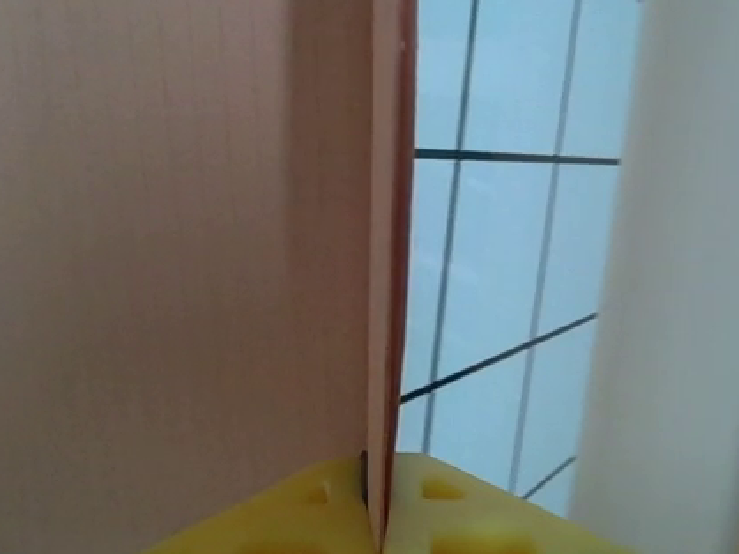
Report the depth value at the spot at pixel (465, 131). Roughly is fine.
0.28 meters.
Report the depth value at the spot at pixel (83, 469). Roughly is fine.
0.16 meters.
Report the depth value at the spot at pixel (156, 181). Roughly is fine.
0.14 meters.
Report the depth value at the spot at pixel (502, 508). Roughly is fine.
0.08 meters.
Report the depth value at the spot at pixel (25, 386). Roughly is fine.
0.15 meters.
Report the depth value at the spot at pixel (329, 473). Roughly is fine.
0.08 meters.
